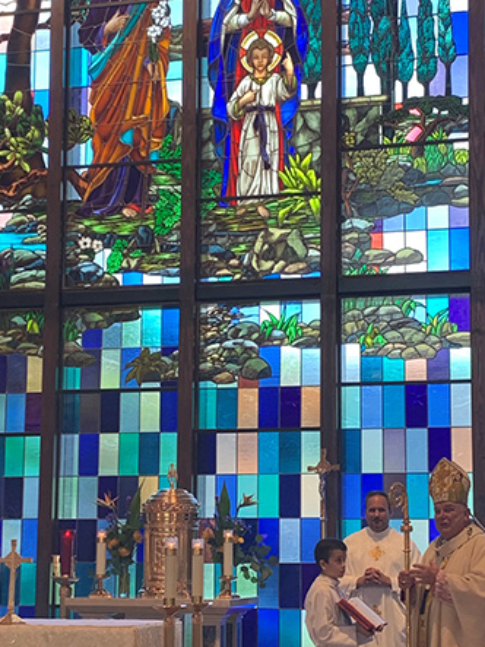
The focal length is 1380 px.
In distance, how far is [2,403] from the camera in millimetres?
11658

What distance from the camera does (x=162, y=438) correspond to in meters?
11.3

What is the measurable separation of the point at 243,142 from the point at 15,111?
6.86 ft

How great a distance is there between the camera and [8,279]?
1194cm

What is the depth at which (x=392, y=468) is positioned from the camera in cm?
1075

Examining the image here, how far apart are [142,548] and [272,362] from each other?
183 cm

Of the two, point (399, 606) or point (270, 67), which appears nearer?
point (399, 606)

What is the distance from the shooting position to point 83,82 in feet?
39.9

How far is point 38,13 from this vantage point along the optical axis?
12.4 meters

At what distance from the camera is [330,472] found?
1067 cm

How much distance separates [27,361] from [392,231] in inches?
128

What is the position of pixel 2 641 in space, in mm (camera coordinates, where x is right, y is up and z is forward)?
(-1249, -1654, 7129)

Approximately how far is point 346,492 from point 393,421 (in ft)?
2.21

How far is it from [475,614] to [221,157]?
18.4 ft

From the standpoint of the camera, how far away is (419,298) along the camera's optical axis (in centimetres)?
1102

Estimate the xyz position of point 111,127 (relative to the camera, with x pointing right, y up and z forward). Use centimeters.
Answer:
(-113, 170, 1204)

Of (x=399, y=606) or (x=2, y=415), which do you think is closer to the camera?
(x=399, y=606)

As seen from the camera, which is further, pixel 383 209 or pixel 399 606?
pixel 383 209

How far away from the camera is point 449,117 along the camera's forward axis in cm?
1123

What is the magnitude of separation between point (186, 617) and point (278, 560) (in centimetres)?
92

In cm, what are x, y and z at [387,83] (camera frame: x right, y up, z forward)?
(120, 198, 1145)
